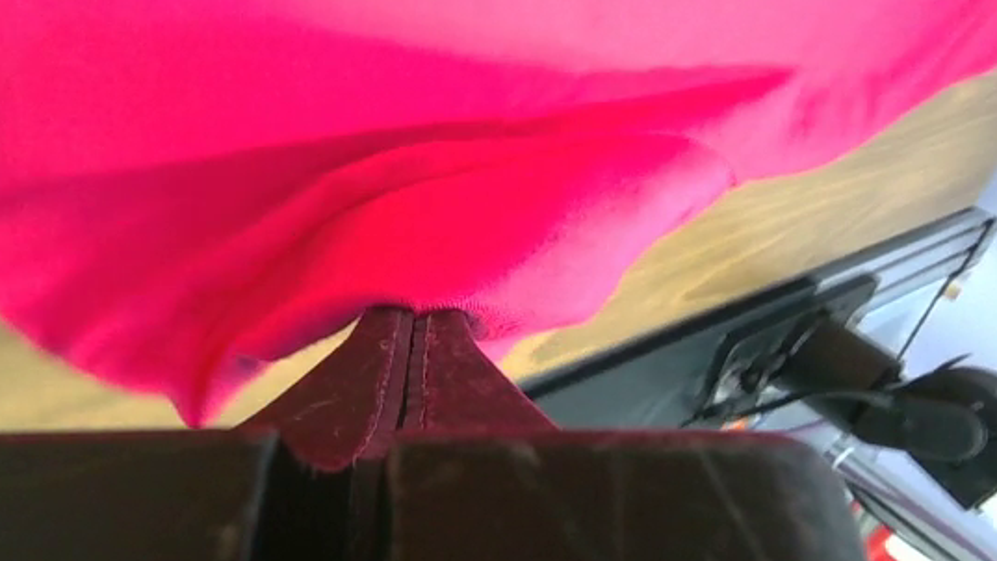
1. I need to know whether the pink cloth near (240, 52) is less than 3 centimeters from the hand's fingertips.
no
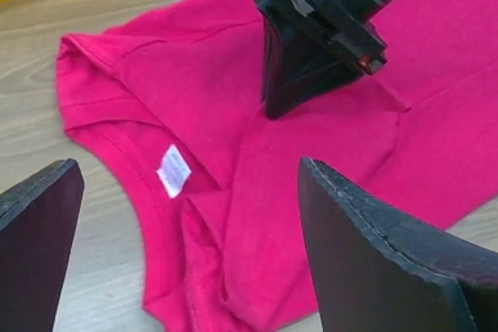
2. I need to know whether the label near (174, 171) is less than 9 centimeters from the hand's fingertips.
no
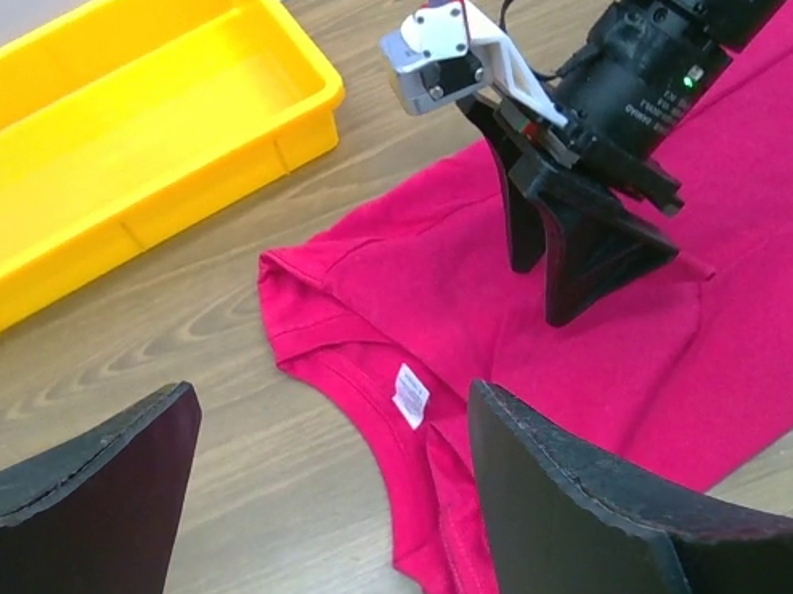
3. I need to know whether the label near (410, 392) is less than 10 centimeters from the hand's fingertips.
no
